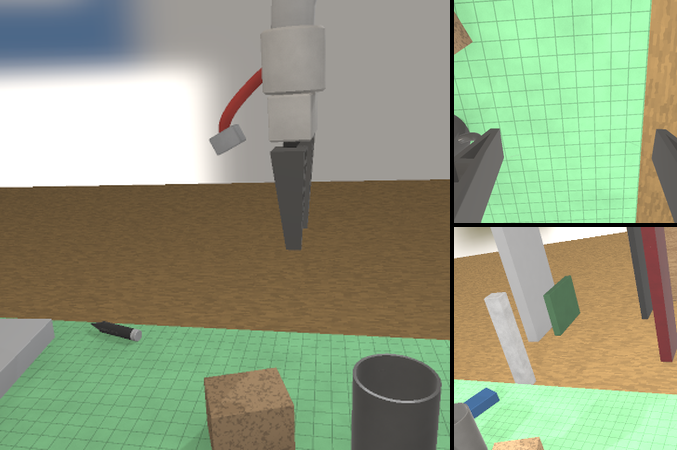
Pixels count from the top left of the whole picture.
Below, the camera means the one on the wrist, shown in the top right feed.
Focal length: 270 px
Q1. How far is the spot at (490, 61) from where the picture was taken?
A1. 30.0 cm

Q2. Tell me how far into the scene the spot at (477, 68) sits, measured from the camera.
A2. 30.4 cm

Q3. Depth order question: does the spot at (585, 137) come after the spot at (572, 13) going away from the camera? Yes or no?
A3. yes

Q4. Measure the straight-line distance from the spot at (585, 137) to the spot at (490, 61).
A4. 14.9 cm

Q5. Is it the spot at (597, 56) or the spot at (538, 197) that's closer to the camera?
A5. the spot at (597, 56)

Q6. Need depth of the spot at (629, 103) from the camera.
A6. 32.2 cm

